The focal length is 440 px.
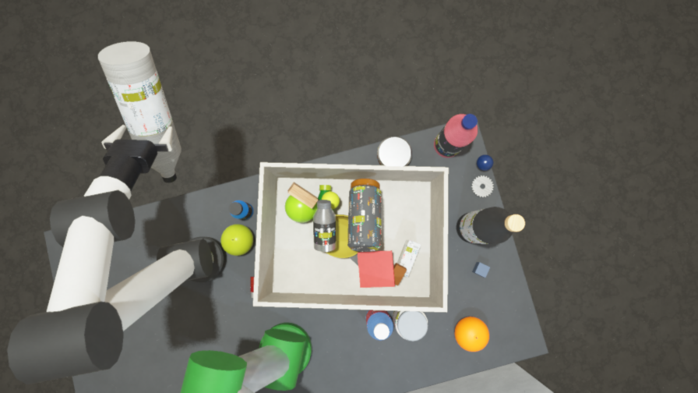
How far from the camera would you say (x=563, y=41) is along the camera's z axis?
1.845 m

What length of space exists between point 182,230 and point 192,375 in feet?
1.598

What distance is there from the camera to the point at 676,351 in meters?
1.714

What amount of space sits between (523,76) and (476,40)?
9.80 inches

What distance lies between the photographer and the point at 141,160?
31.53 inches

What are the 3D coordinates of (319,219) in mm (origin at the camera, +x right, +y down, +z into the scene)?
(-64, 49, 924)

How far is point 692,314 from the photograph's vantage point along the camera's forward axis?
1727mm

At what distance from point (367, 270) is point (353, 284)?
9.5 centimetres

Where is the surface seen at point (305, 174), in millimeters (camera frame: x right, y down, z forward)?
(-102, -52, 1024)

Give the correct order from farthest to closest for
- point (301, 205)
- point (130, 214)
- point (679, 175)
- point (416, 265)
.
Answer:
1. point (679, 175)
2. point (416, 265)
3. point (301, 205)
4. point (130, 214)

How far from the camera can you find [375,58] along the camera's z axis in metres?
1.849

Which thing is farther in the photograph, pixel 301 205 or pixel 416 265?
pixel 416 265

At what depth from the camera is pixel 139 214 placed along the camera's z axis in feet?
3.587

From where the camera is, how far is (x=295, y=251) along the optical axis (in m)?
1.076

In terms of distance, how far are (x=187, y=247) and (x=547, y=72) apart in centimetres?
161.5

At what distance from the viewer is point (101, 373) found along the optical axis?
1056mm

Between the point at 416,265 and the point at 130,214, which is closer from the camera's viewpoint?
the point at 130,214

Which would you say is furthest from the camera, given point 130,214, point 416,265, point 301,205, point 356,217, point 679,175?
point 679,175

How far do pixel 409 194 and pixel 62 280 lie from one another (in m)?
0.744

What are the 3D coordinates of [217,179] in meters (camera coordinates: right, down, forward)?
(-0.544, -0.069, 1.806)

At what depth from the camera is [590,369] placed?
1711 millimetres

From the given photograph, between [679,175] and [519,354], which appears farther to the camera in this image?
[679,175]

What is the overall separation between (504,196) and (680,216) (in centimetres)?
71.3
